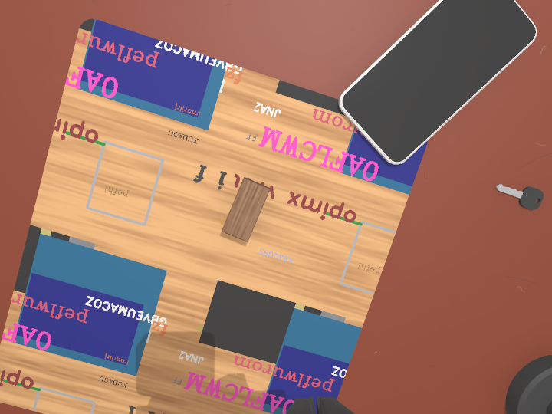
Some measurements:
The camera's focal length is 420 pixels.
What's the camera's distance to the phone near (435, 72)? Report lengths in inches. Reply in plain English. Estimated at 13.5 in.
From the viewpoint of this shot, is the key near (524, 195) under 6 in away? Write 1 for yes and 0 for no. 0
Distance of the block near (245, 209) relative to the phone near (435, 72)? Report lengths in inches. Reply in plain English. Best guess: 7.5 in.
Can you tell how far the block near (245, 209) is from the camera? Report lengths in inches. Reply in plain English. Looks like 13.6 in.
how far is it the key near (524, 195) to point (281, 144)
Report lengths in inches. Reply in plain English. That's roughly 8.5 in.
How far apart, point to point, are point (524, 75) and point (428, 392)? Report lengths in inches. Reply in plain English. Best guess: 11.5 in.
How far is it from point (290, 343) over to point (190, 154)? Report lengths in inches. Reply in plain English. Estimated: 7.5 in.
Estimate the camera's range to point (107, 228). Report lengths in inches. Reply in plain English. Approximately 14.2 in.
